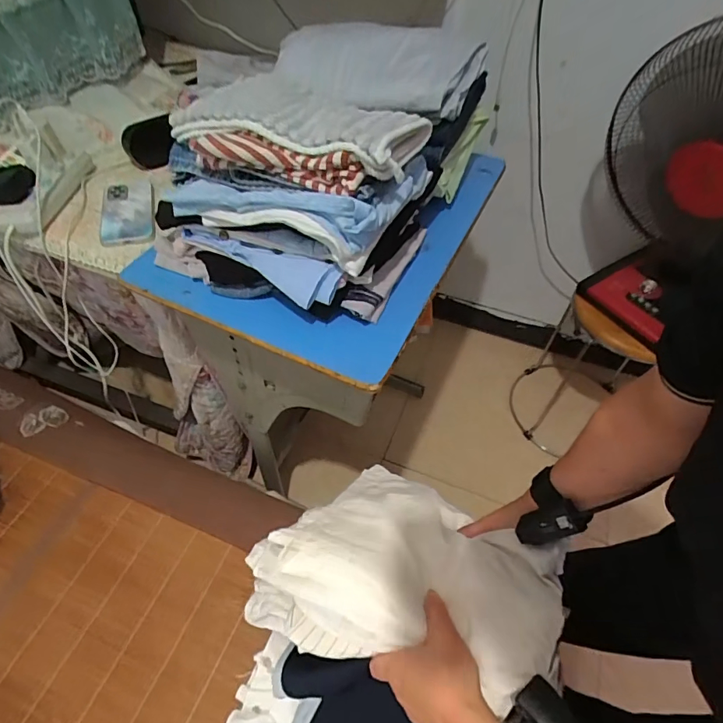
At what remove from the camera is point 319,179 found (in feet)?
1.611

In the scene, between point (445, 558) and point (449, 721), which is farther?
point (445, 558)

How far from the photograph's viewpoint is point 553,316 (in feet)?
5.069

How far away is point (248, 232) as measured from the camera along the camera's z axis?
56.8 cm

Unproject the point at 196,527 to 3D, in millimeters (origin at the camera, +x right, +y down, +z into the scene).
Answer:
(-272, 275, 754)

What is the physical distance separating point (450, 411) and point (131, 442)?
991mm

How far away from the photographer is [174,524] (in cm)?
76.2

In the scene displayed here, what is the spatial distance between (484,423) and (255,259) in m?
1.149

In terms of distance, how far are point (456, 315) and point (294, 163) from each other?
1.197 metres

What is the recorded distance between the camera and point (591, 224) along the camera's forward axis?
1.260 m

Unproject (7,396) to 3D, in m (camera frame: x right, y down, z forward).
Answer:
(-0.702, 0.069, 0.905)

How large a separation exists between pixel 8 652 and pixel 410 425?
1.123 m

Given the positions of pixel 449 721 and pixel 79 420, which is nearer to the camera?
pixel 449 721

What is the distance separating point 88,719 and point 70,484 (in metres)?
0.361

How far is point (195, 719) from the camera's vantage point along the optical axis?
23.48 inches

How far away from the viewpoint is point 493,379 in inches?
62.89

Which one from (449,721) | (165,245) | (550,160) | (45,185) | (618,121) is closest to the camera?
(449,721)

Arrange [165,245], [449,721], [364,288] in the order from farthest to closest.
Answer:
1. [165,245]
2. [364,288]
3. [449,721]

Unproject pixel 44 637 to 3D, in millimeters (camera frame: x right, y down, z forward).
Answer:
(-455, 397, 656)

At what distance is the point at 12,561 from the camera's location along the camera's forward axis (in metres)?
0.717

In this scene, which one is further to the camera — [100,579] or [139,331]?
[139,331]

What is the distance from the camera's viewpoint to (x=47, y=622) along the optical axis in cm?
66.8

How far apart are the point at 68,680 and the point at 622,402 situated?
783 mm
